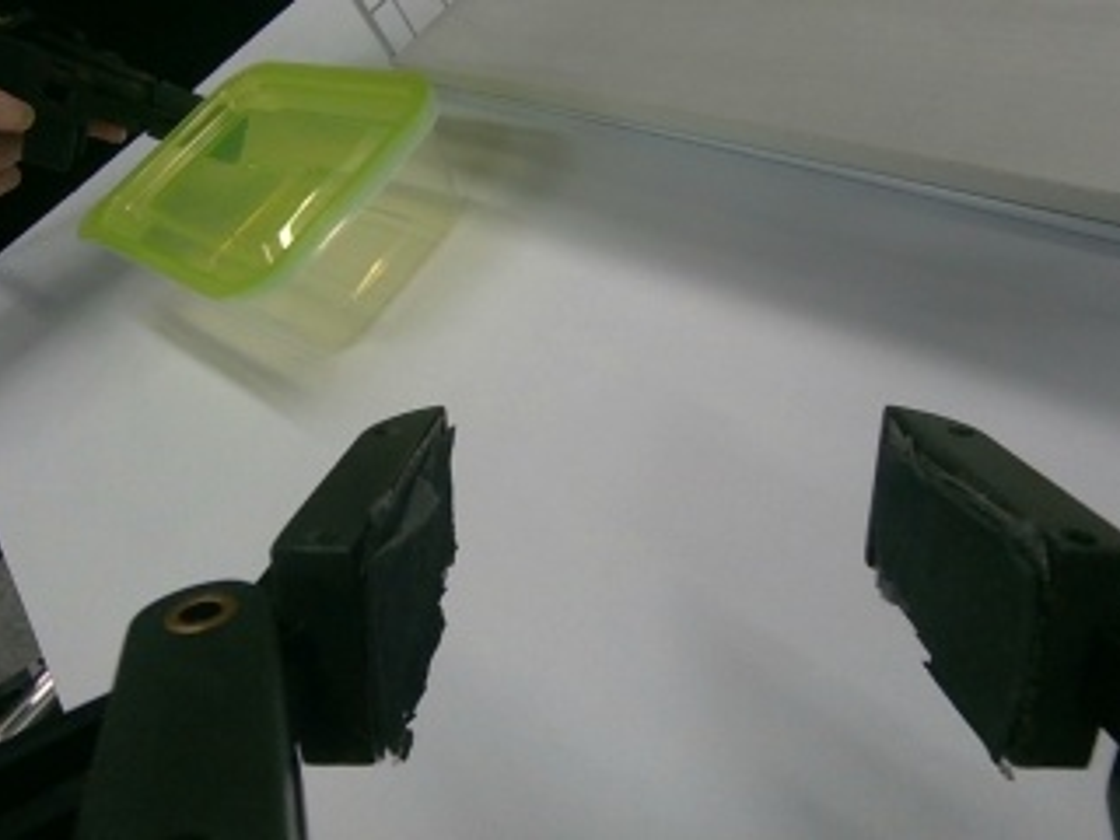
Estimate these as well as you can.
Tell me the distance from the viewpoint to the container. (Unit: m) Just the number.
0.300

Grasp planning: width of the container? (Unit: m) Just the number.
0.111

